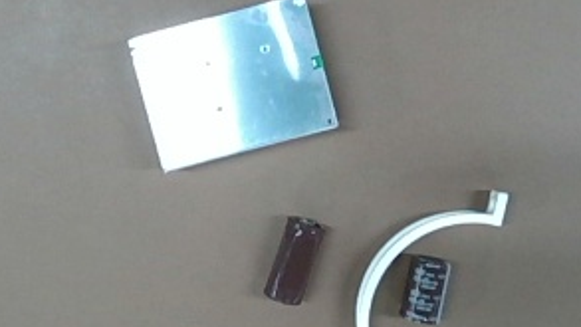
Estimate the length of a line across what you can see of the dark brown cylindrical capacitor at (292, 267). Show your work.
Actual size ≈ 6.5 cm
Edges: (281, 302), (308, 219)
Size in the image = √((308 - 281)² + (302 - 219)²) = 87 px
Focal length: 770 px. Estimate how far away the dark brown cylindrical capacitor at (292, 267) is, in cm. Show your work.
Depth = focal length · actual size / size in the image = 770 · 6.5 / 87 = 57.5 cm
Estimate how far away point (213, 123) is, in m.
0.552
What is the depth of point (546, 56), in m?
0.587
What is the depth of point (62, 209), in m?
0.593
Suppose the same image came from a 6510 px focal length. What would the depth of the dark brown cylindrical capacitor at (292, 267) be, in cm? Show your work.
Depth = focal length · actual size / size in the image = 6510 · 6.5 / 87 = 486.4 cm
